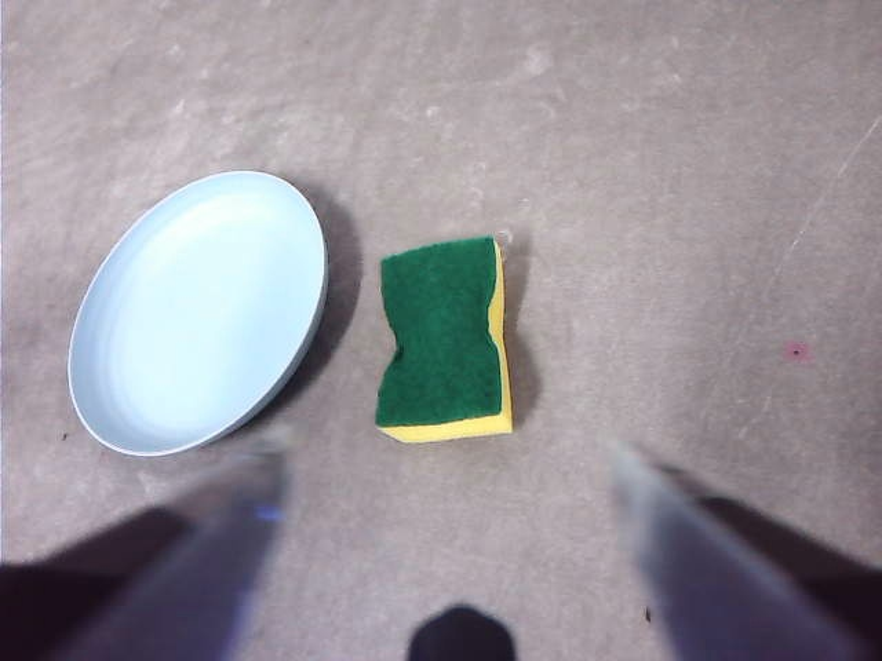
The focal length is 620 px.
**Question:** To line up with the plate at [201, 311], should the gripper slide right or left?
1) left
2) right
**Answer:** 1

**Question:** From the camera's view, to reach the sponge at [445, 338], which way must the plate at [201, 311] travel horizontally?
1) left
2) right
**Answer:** 2

